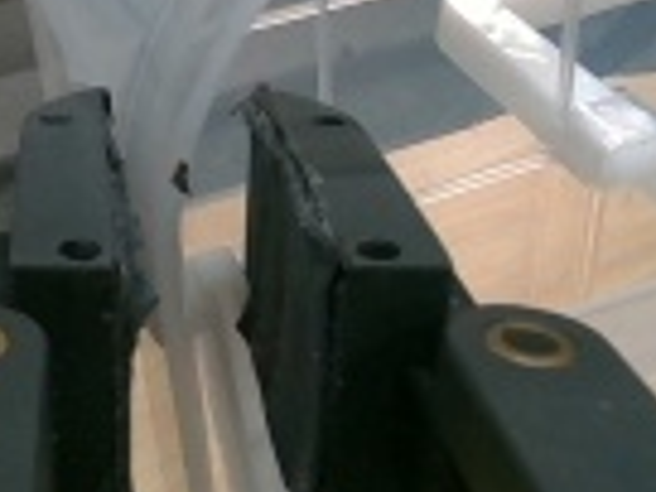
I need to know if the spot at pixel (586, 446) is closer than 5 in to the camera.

yes

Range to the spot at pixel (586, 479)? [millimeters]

68 mm

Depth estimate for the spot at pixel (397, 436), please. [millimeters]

87 mm

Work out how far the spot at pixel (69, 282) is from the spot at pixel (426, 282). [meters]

0.027 m

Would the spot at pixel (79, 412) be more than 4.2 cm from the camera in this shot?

yes

